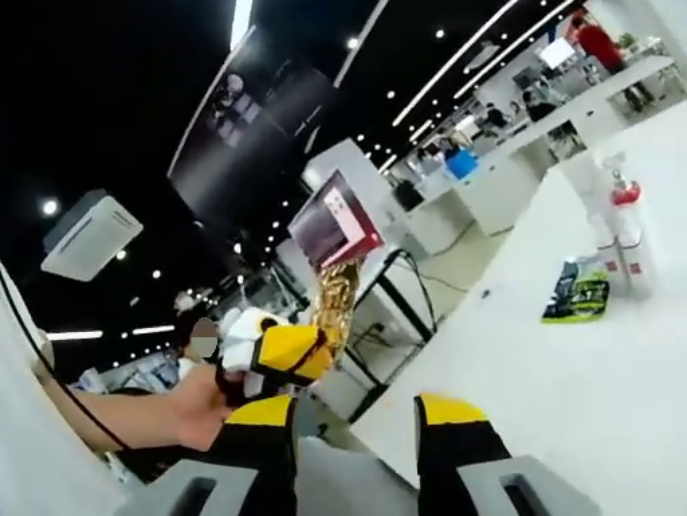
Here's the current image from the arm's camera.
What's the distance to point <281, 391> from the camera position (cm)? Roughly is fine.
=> 22 centimetres.
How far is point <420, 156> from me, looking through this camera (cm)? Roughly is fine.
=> 533 centimetres.
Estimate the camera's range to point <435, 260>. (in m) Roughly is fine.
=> 3.85 metres.
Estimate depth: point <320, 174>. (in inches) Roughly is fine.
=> 187 inches.
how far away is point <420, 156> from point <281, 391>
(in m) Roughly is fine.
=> 5.78 metres.
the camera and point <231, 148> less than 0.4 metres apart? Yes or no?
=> No.
